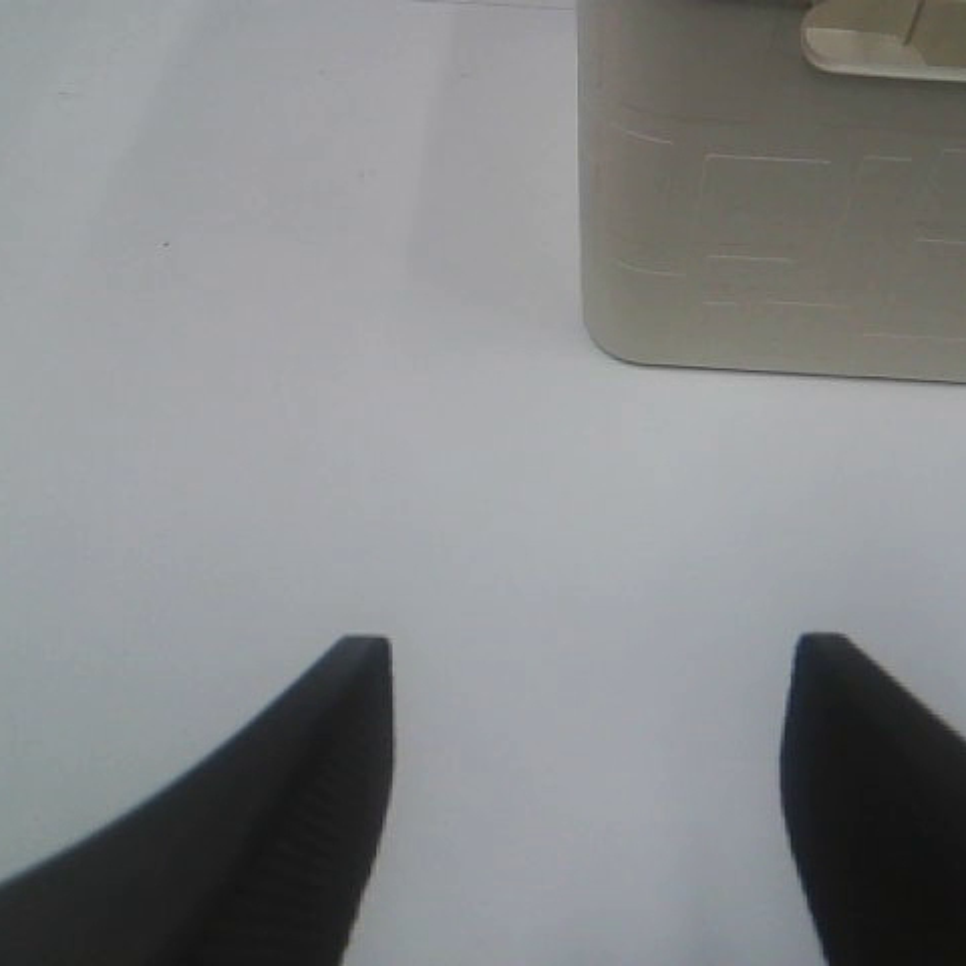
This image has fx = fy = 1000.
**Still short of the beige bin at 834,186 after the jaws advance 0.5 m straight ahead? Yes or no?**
No.

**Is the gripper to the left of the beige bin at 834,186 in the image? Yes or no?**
Yes.

